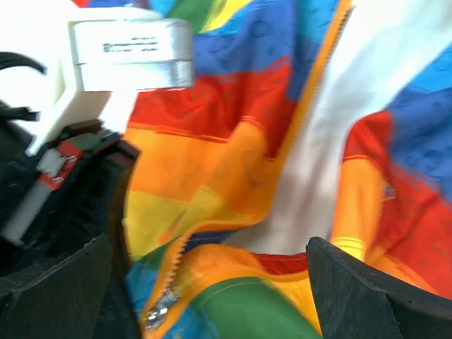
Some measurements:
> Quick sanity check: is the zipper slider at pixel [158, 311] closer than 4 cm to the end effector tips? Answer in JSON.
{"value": false}
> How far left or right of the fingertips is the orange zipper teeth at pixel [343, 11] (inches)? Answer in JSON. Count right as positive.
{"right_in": 4.2}
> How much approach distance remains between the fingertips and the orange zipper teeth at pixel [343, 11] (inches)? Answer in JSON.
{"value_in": 8.8}
